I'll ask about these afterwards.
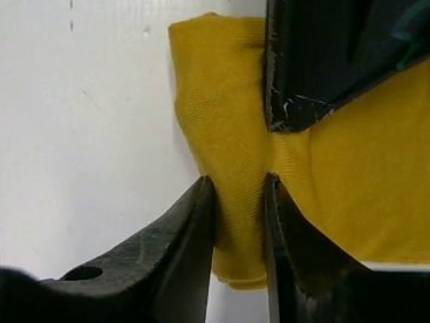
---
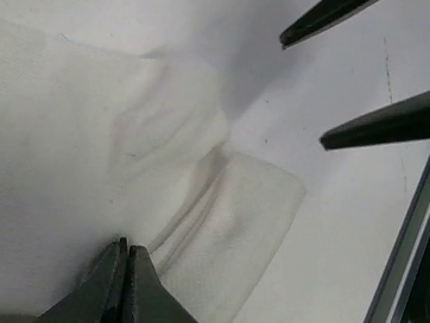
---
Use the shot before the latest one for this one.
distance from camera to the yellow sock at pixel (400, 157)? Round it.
6 in
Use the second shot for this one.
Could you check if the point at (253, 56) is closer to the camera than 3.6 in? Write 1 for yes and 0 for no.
0
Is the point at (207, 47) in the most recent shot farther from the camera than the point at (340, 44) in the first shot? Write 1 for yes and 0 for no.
1
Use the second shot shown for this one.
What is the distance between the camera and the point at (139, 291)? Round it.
4 in
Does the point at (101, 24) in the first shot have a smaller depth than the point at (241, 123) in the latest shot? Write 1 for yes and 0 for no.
1
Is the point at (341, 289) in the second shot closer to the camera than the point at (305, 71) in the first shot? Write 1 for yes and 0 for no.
0
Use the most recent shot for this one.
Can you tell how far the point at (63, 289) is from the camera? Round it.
5 in
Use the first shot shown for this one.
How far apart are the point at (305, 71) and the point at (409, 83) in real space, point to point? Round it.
2 in
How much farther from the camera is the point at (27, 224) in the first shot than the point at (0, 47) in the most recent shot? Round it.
2 in
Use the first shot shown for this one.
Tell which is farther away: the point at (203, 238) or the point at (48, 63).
the point at (48, 63)
